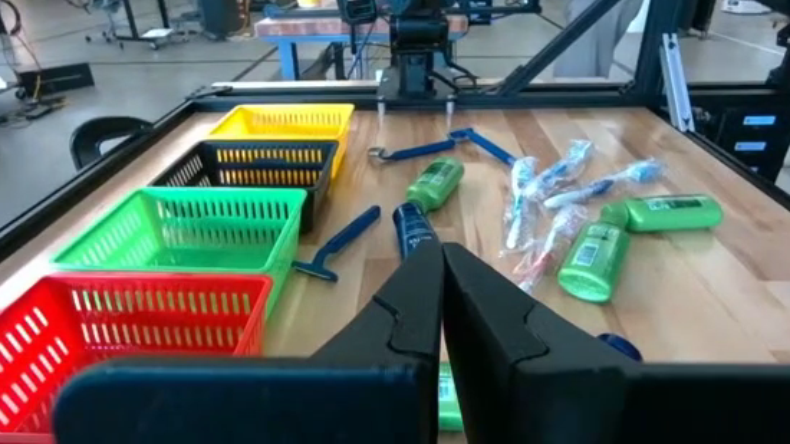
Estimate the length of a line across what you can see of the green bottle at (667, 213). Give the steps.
True size ≈ 11.0 cm
Endpoints: (601, 217), (721, 210)
Apparent size = √((721 − 601)² + (217 − 210)²) = 120 px
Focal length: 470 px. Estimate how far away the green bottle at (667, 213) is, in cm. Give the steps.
Distance = focal length × true size / apparent size = 470 × 11.0 / 120 = 43.1 cm
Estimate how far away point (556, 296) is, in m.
0.345
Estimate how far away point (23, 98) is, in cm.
388.9
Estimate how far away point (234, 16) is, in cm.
446.1
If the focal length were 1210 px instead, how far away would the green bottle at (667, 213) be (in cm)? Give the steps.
Distance = focal length × true size / apparent size = 1210 × 11.0 / 120 = 110.9 cm
